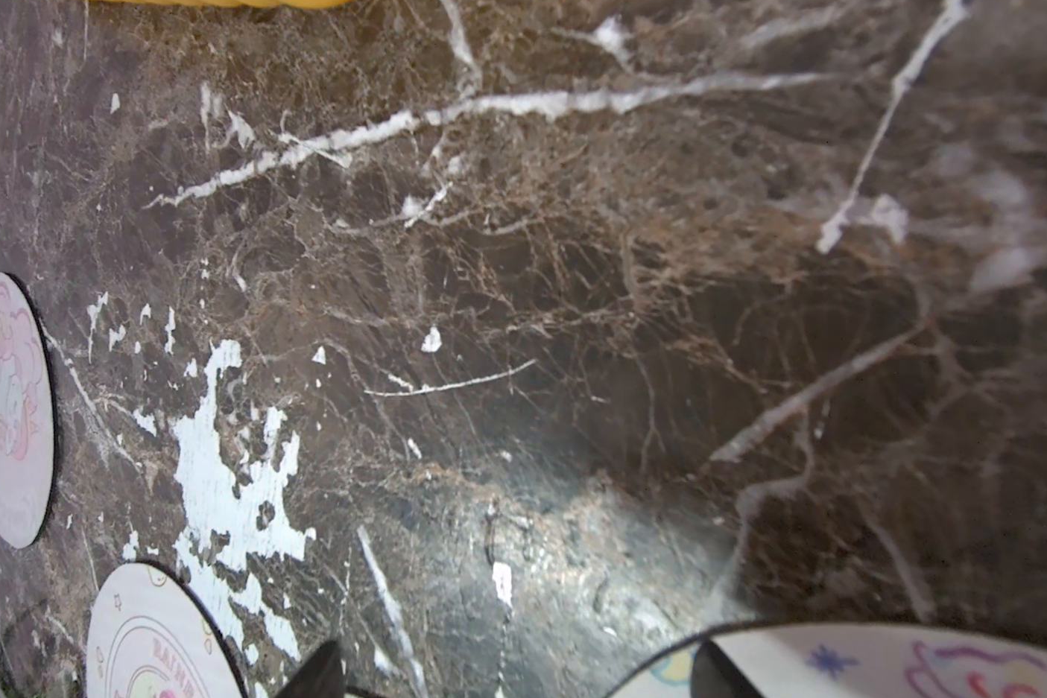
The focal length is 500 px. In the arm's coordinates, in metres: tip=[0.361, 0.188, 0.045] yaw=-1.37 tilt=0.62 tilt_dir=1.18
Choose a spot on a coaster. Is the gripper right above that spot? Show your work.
Coaster: at (4, 356)
Spot straight below the gripper: (608, 531)
Offset right in the image ≈ -0.434 m
Offset up in the image ≈ -0.001 m
Image right, in the arm's axes = (cos(yaw), sin(yaw)) = (cos(-1.37), sin(-1.37)) = (0.199, -0.980)
Image up, in the arm's axes = (-sin(yaw), cos(yaw)) = (0.980, 0.199)
Move = offset right · image right + offset up · image up = -0.434 · (0.199, -0.980) + (-0.001) · (0.980, 0.199) = (-0.087, 0.425) m
New position = tip + move = (0.361, 0.188) + (-0.087, 0.425) = (0.274, 0.613) m
Distance to move = √((-0.087)² + 0.425²) = 0.434 m
Lined up (within 0.02 m)? 0.434 ≥ 0.02, so no
